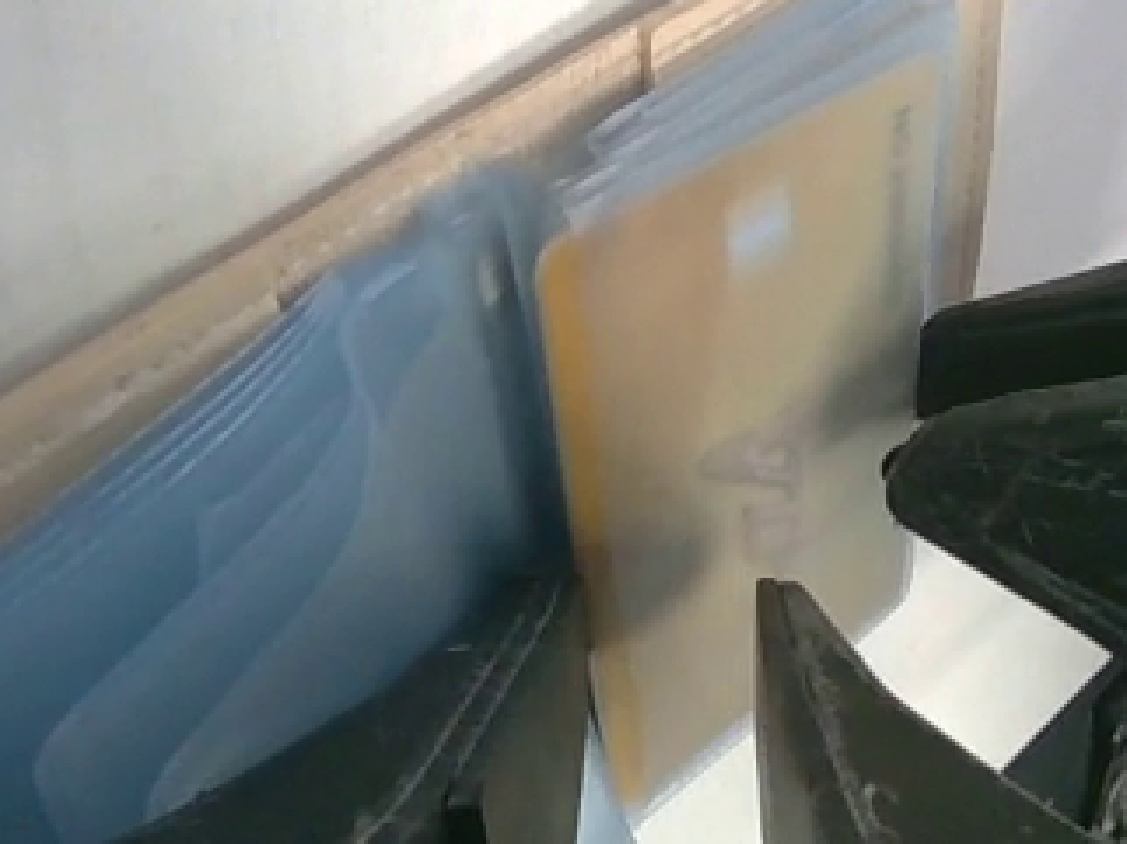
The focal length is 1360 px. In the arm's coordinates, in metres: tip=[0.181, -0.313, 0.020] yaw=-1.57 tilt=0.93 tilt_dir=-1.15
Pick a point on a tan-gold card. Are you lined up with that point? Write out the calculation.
Tan-gold card: pixel (729, 316)
Where the gripper would land, going straight down: (616, 570)
Error right in the picture ≈ 0.019 m
Error up in the picture ≈ 0.024 m
Picture right, in the arm's axes = (cos(yaw), sin(yaw)) = (cos(-1.57), sin(-1.57)) = (0.001, -1.000)
Picture up, in the arm's axes = (-sin(yaw), cos(yaw)) = (1.000, 0.001)
Move = error right * picture right + error up * picture up = 0.019 * (0.001, -1.000) + 0.024 * (1.000, 0.001) = (0.024, -0.019) m
New position = tip + move = (0.181, -0.313) + (0.024, -0.019) = (0.205, -0.332) m
Length of the move = sqrt(0.024^2 + (-0.019)^2) = 0.031 m
Lined up (within 0.02 m)? 0.031 >= 0.02, so no
